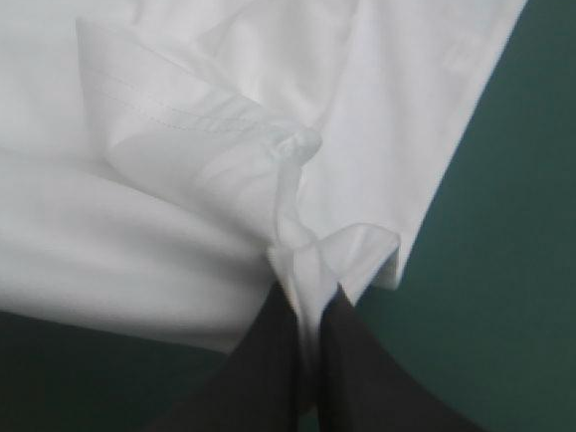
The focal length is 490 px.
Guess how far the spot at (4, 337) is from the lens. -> 22.7 centimetres
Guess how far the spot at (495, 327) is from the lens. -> 23.5 centimetres
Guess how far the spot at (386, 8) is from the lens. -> 24.4 centimetres
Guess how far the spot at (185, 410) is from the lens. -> 7.0 centimetres
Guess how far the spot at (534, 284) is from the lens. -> 23.6 centimetres
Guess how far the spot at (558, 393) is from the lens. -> 23.4 centimetres
